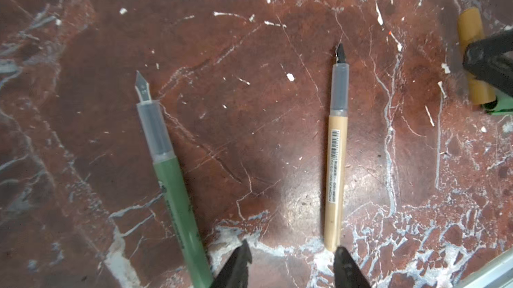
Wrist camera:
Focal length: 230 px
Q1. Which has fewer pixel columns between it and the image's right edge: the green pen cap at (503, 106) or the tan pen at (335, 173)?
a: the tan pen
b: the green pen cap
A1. b

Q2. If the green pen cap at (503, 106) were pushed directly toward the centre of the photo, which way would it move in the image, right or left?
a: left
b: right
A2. a

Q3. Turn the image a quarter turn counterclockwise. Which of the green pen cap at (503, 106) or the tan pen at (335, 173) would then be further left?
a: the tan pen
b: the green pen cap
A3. b

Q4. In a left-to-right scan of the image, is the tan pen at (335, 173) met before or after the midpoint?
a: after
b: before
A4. a

